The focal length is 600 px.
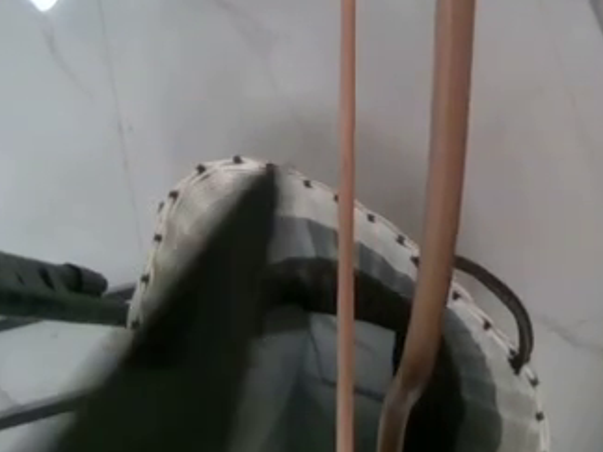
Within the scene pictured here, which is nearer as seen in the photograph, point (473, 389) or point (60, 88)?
point (473, 389)

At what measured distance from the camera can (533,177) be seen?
104.3 centimetres

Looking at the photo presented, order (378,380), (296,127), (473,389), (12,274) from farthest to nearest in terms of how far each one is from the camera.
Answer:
(296,127)
(378,380)
(473,389)
(12,274)

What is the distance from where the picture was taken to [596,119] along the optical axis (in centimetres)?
105.8

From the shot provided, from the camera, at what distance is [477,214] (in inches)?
40.73

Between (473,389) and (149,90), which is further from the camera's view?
(149,90)

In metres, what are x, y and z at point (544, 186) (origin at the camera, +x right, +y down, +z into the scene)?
(0.442, -0.071, 1.039)

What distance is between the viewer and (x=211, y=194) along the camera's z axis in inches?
25.72

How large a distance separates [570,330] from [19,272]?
2.829 feet

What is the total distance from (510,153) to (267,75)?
1.521 feet

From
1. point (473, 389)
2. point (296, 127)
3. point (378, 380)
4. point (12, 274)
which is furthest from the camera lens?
point (296, 127)

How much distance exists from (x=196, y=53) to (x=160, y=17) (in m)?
0.093

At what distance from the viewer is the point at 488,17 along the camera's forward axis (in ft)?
3.605

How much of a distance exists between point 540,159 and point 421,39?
31.6 centimetres

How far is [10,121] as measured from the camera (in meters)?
1.095

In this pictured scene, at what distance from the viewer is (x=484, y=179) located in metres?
1.048

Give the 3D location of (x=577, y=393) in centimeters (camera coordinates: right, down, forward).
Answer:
(47.0, 28.8, 97.2)

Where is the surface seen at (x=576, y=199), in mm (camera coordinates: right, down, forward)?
(501, -47, 1032)

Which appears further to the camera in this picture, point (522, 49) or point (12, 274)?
point (522, 49)

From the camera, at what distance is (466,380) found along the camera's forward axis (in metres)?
0.799

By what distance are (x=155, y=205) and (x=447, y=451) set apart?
607 millimetres

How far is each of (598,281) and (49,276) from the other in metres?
0.878

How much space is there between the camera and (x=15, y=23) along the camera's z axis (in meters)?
1.126
